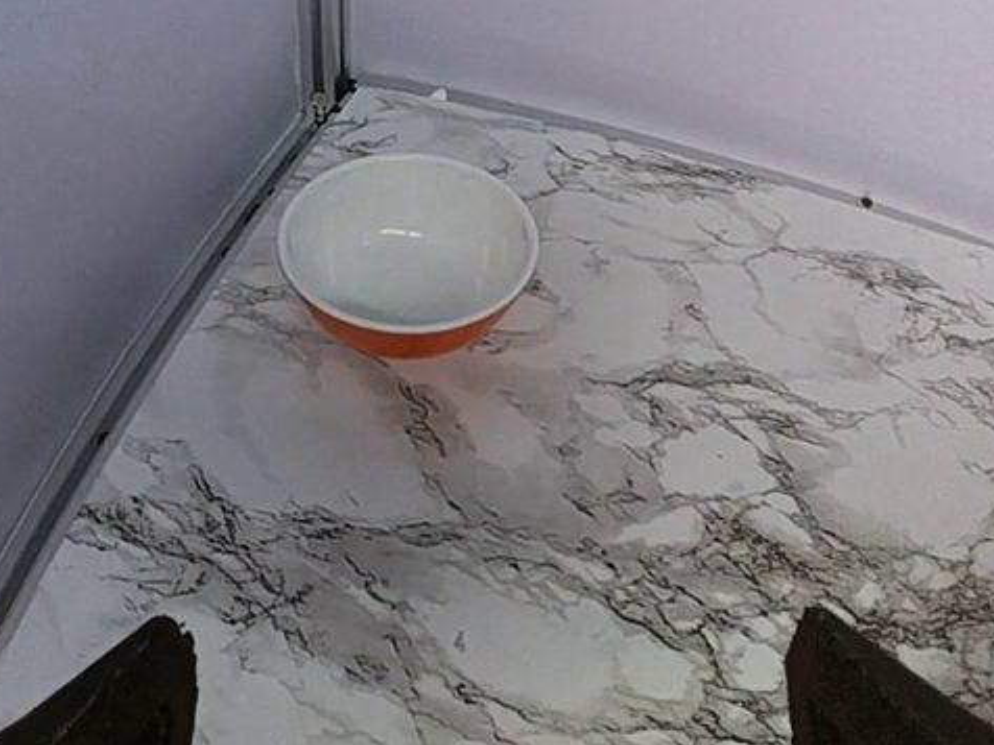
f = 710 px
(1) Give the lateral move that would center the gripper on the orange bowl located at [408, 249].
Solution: About 39 mm left.
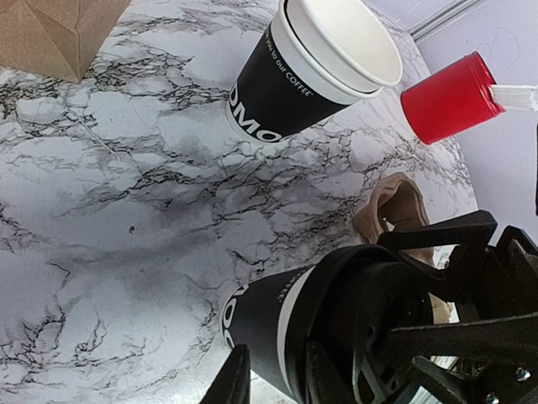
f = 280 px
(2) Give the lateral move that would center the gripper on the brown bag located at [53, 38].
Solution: About 139 mm left.
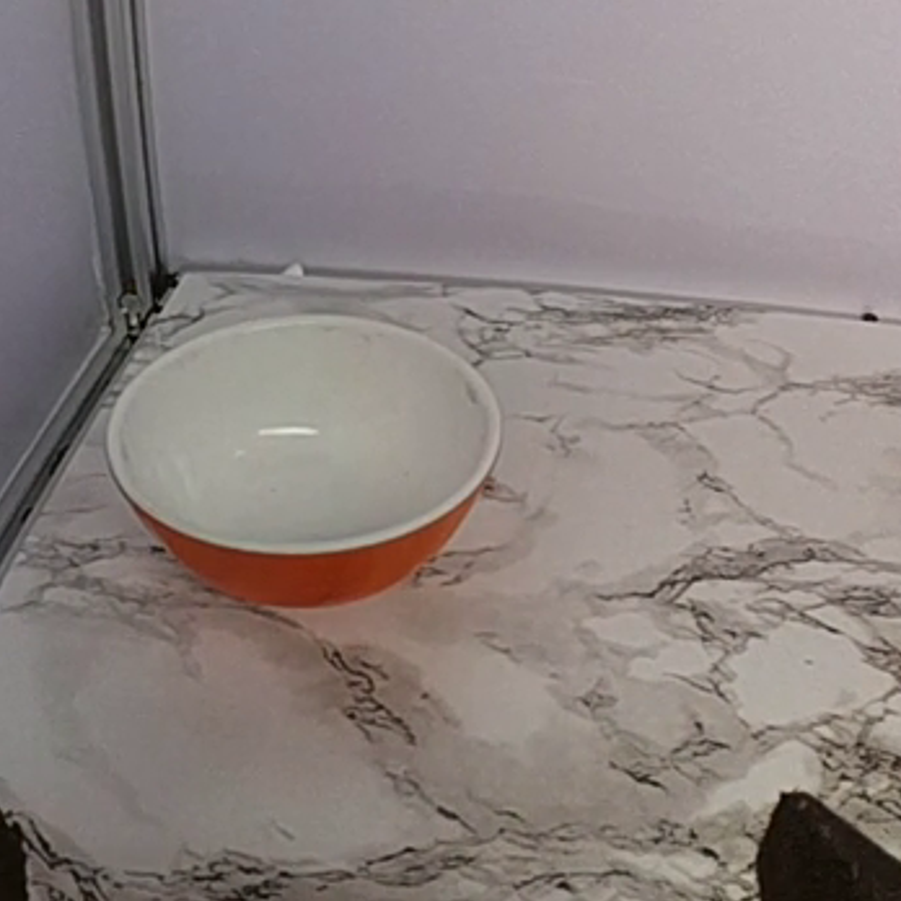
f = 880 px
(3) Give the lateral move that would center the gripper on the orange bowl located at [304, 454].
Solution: About 28 mm left.
